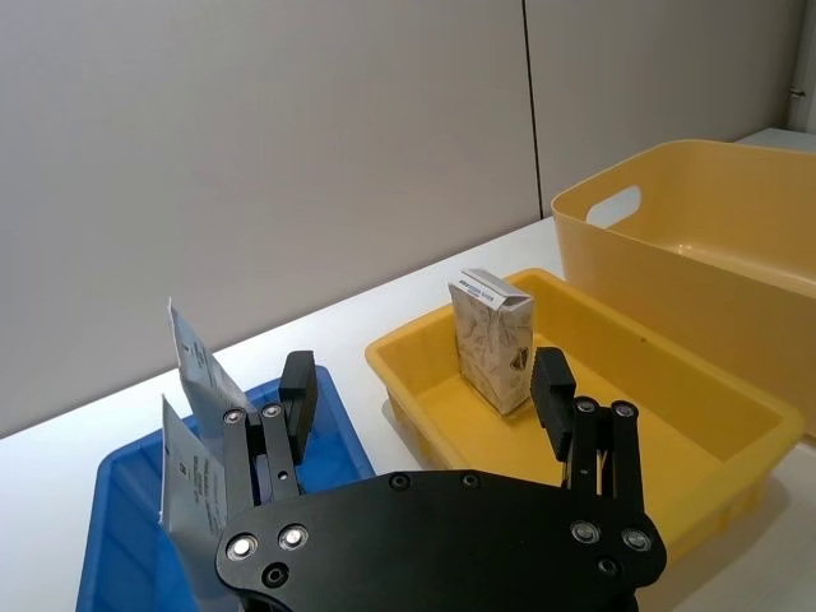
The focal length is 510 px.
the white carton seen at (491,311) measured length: 4.2 in.
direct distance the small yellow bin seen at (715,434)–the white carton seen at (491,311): 6.6 in.
